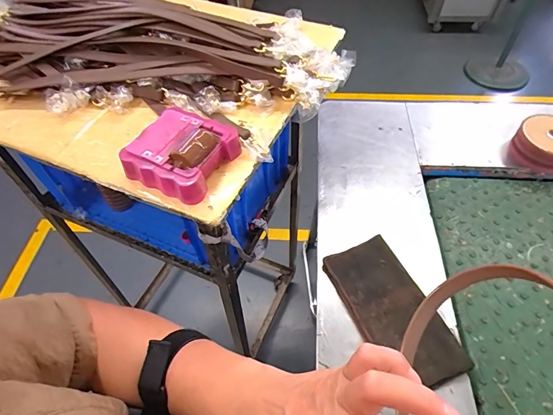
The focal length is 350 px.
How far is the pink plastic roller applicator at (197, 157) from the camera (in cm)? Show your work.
Endpoints: (120, 151), (207, 190)
Real size: about 11.9 cm
Apparent size = sqrt((207 - 120)^2 + (190 - 151)^2) = 95 px
Depth = focal length * real size / apparent size = 350 * 11.9 / 95 = 43.8 cm
